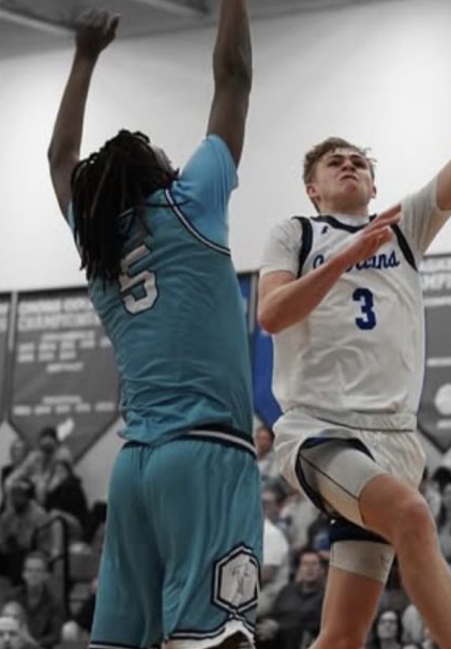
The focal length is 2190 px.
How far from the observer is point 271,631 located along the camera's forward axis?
18618 mm

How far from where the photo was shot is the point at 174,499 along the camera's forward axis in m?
6.04

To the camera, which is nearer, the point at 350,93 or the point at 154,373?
the point at 154,373

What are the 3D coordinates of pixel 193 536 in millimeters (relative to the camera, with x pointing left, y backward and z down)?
(88, -6015, 580)

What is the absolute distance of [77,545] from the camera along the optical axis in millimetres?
23419

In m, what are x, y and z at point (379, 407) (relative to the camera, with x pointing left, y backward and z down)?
(-0.53, -7.48, 0.28)

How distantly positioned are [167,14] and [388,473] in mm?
19521

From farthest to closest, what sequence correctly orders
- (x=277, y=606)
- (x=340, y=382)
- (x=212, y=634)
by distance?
(x=277, y=606), (x=340, y=382), (x=212, y=634)

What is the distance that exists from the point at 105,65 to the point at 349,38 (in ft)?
11.1

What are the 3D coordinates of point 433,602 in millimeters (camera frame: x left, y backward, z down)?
(-689, -7250, 922)

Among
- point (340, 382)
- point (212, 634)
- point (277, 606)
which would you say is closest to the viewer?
point (212, 634)

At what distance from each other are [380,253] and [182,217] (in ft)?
4.75

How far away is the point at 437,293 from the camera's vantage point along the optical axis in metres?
23.8

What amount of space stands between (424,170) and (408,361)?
16507 mm

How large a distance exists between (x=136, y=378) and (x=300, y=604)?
12983mm

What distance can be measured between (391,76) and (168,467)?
18774 mm

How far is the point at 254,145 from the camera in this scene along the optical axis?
25.3 m

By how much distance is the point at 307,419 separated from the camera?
24.7 feet

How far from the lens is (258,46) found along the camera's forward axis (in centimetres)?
2562

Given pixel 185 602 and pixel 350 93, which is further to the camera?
pixel 350 93

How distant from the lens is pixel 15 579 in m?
23.2

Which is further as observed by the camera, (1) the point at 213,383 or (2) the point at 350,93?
(2) the point at 350,93

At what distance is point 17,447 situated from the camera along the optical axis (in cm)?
2571
